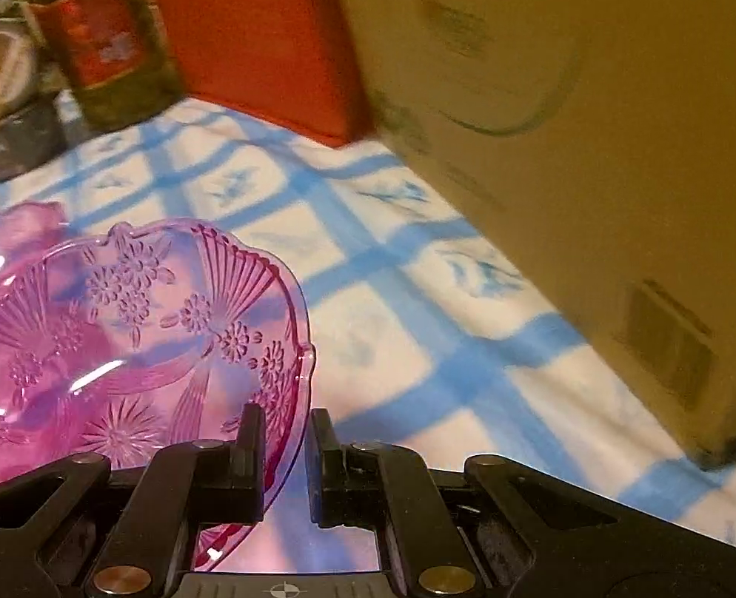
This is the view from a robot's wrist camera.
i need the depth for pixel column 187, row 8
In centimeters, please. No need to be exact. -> Its depth is about 55 cm.
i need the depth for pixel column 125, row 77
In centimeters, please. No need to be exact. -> Its depth is about 63 cm.
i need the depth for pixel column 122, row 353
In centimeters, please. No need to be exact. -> Its depth is about 20 cm.
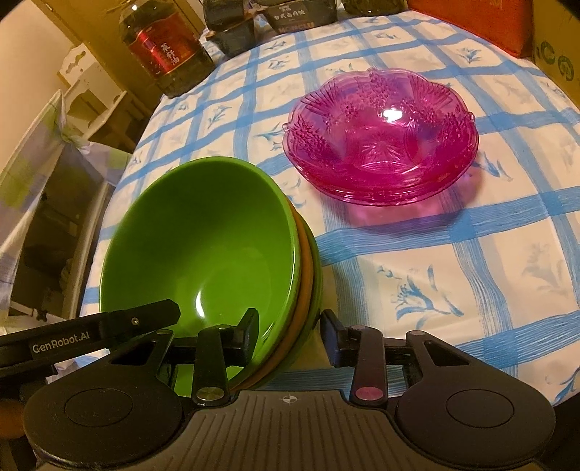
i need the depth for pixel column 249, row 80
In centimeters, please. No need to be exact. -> Its depth is about 45 cm.
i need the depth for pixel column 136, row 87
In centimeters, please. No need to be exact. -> Its depth is about 150 cm.
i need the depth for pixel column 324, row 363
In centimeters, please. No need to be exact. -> Its depth is about 20 cm.
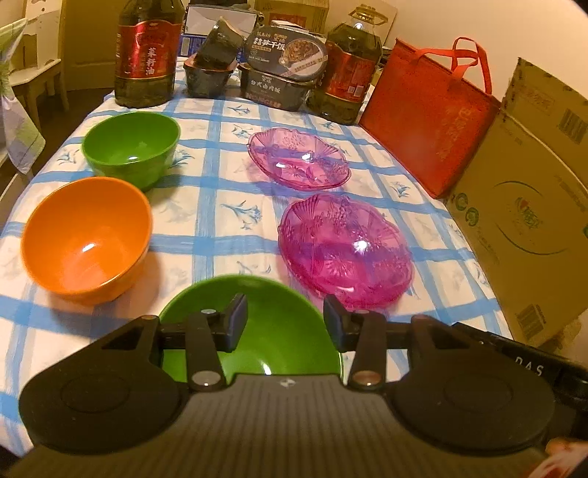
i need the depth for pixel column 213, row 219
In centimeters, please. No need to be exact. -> Its depth is about 36 cm.
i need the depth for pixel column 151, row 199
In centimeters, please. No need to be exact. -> Its depth is about 36 cm.
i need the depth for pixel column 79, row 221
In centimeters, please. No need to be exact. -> Its depth is about 26 cm.
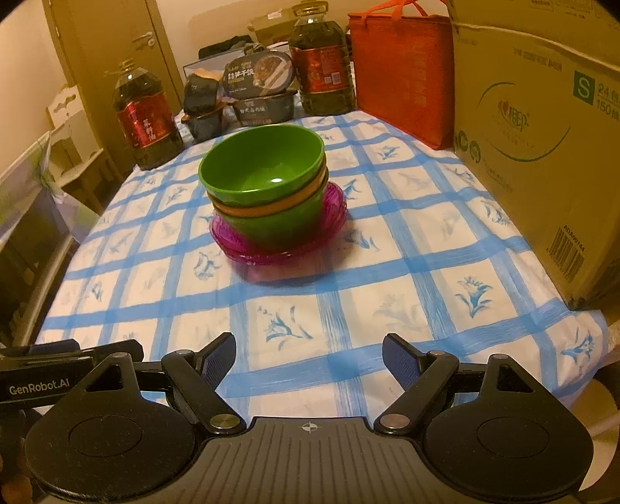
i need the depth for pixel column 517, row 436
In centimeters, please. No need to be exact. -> Its depth is about 4 cm.
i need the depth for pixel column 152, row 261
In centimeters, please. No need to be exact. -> Its depth is about 44 cm.
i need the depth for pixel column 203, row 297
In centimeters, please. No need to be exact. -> Its depth is about 37 cm.
